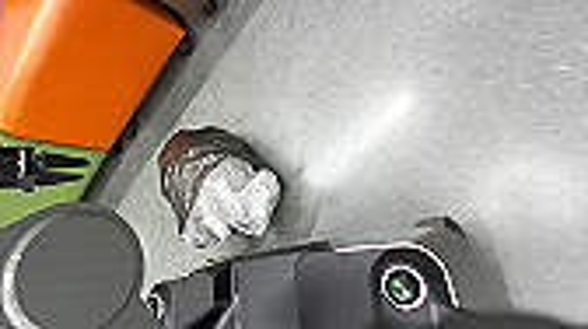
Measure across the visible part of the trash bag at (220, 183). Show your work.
True size ≈ 27.1 cm
Endpoints: (166, 193), (270, 174)
Size in the image = √((270 − 166)² + (193 − 174)²) = 106 px
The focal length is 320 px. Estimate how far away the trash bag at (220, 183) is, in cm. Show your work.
Depth = focal length × true size ÷ size in the image = 320 × 27.1 ÷ 106 = 81.8 cm
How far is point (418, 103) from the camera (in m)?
0.703
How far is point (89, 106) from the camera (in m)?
1.089
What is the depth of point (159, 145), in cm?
124.5
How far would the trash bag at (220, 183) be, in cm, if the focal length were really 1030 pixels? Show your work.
Depth = focal length × true size ÷ size in the image = 1030 × 27.1 ÷ 106 = 263.3 cm
